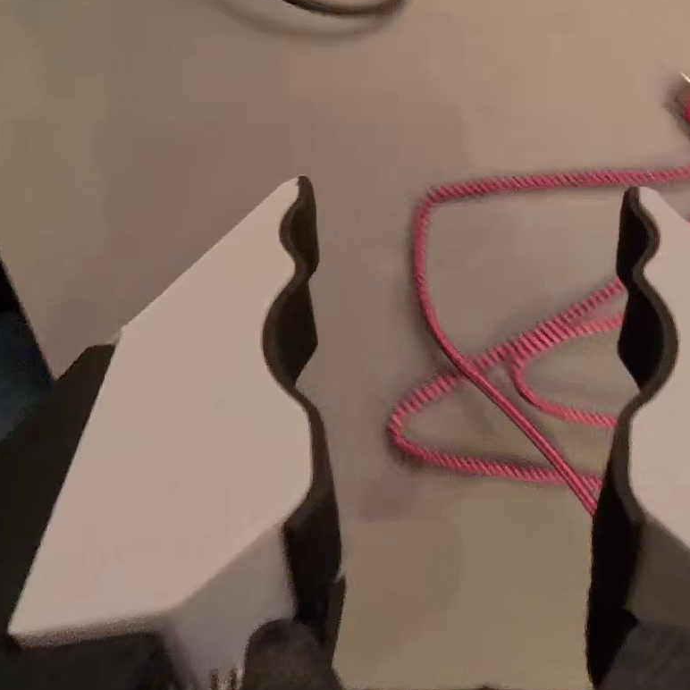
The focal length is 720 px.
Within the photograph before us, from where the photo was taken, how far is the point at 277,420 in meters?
0.085

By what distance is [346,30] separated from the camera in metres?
0.224

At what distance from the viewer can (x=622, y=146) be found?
0.212 metres

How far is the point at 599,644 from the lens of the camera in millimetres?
201

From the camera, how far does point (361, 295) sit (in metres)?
0.217

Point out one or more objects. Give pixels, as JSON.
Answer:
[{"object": "pink braided cable", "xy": [539, 183]}]
